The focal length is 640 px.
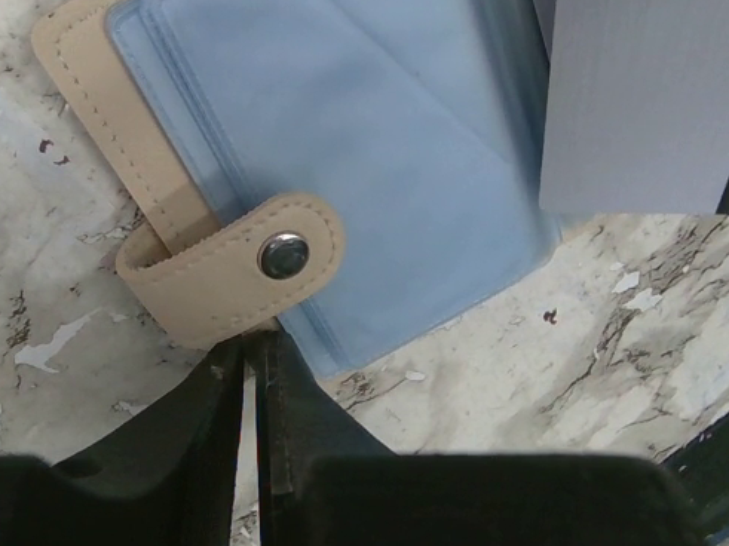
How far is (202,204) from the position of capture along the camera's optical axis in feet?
0.401

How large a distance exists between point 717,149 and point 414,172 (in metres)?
0.055

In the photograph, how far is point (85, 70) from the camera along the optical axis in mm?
105

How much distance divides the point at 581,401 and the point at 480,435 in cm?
3.5

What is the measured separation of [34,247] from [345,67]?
0.070 meters

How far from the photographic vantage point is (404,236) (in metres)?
0.142

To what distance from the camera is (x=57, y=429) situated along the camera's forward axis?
0.459 ft

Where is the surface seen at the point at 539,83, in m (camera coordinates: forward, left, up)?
(0.140, -0.036, 0.040)

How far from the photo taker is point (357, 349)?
15.2 cm

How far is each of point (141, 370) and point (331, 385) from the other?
0.049 metres

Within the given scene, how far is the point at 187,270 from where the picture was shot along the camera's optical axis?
4.48 inches

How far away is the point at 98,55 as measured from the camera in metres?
0.105

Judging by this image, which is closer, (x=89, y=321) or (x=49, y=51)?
(x=49, y=51)

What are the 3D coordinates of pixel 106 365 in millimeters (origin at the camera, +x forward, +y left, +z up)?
(138, 58, -21)

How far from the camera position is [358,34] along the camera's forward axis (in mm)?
119

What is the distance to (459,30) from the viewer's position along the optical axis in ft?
0.415

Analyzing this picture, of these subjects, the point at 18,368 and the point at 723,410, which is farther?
the point at 723,410

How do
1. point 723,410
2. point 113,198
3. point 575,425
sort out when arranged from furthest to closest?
1. point 723,410
2. point 575,425
3. point 113,198

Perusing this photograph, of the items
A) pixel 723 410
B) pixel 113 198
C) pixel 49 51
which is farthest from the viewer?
pixel 723 410

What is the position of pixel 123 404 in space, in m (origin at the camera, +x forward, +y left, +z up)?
(0.144, 0.056, -0.031)

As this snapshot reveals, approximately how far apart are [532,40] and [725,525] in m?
0.230

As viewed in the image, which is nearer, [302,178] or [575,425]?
[302,178]
